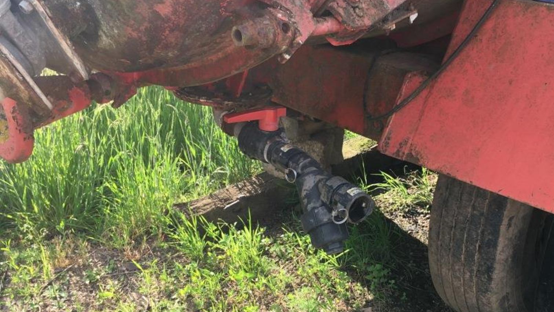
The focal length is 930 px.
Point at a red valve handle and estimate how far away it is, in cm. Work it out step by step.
Position in the image: (258, 116)
Edge pixels: (222, 117), (285, 114)
Size in pixels = sqrt((285 - 222)^2 + (117 - 114)^2) = 63 px
Actual size: about 18.6 cm
Distance from the camera = focal length * actual size / size in pixels = 930 * 18.6 / 63 = 274.6 cm
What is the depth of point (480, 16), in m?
2.317
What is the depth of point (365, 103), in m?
2.637
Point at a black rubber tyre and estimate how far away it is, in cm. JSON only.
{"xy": [484, 255], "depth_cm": 258.6}
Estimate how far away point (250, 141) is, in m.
2.803
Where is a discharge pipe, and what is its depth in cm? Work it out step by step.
Position in the image: (310, 186)
Edge pixels: (247, 123), (349, 235)
Size in pixels = sqrt((349 - 247)^2 + (235 - 123)^2) = 151 px
Actual size: about 41.6 cm
Distance from the camera = focal length * actual size / size in pixels = 930 * 41.6 / 151 = 256.2 cm
